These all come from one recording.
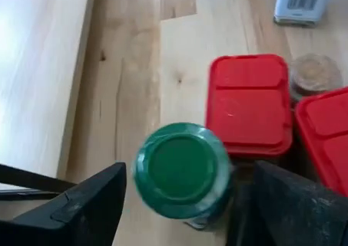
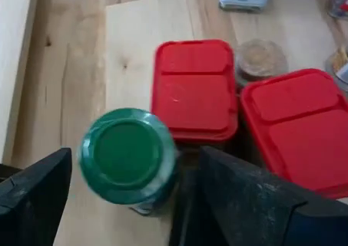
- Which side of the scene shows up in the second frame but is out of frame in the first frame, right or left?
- right
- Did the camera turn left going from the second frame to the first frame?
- yes
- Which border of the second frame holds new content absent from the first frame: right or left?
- right
